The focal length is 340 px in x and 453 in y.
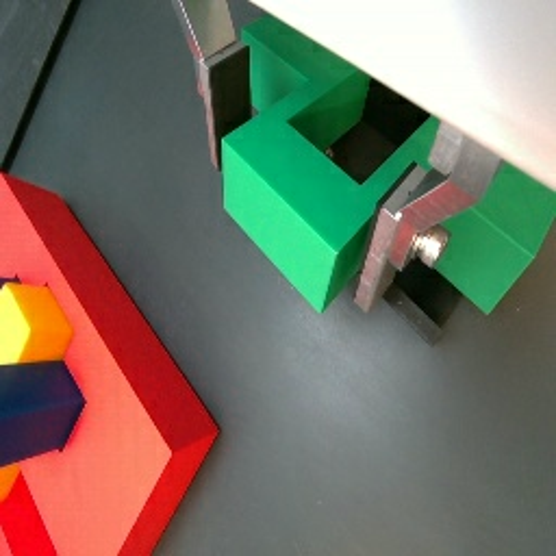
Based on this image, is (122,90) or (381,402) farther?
(122,90)

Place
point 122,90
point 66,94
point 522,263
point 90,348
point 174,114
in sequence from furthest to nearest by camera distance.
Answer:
point 66,94
point 122,90
point 174,114
point 90,348
point 522,263

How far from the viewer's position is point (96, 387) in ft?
0.692

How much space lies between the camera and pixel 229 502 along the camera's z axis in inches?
8.97

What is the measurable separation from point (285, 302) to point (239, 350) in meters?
0.041

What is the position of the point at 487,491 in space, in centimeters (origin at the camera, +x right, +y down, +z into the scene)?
(11.1, 8.1, 17.2)

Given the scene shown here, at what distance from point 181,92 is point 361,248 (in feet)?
0.668

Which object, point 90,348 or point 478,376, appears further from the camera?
point 90,348

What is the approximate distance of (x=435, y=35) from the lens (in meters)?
0.063

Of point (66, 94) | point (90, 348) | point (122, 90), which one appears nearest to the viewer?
point (90, 348)

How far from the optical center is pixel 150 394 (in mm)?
208

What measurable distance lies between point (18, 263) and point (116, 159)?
0.325 ft

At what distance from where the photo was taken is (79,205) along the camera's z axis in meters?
0.311

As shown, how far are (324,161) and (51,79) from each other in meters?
0.342

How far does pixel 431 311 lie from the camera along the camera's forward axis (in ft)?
0.603

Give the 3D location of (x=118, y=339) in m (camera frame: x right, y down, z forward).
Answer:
(-0.101, 0.030, 0.224)

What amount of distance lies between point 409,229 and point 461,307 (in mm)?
97

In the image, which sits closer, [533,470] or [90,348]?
[533,470]

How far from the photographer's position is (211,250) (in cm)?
25.0

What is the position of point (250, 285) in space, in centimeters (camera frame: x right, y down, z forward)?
(-1.4, 0.3, 23.5)

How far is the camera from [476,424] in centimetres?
17.7

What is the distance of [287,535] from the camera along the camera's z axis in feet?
0.691

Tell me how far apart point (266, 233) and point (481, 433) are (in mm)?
138
